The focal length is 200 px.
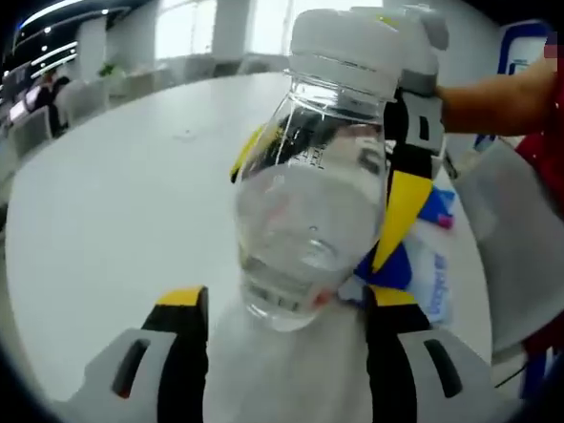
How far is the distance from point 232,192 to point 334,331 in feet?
0.630

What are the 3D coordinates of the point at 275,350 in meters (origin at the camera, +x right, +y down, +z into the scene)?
(-0.005, 0.104, 0.125)

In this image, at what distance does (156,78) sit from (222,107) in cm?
267.3

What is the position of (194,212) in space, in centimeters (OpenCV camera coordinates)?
(-9.9, 0.2, 21.4)

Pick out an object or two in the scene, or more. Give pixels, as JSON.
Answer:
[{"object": "clear plastic water bottle", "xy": [315, 208]}]

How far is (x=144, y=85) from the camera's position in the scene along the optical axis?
2038 mm

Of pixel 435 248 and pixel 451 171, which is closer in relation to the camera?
pixel 435 248

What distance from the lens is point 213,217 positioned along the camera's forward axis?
0.212 meters

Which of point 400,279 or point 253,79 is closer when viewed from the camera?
point 400,279

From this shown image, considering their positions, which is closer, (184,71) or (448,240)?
(448,240)

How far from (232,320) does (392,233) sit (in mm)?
128

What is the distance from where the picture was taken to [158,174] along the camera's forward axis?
0.833 ft

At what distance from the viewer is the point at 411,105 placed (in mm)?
99

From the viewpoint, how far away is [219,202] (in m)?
0.231

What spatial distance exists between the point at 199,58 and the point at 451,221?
281.2cm

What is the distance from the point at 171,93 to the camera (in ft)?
2.202

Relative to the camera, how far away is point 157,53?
251.8 cm

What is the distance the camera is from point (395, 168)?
0.308 ft
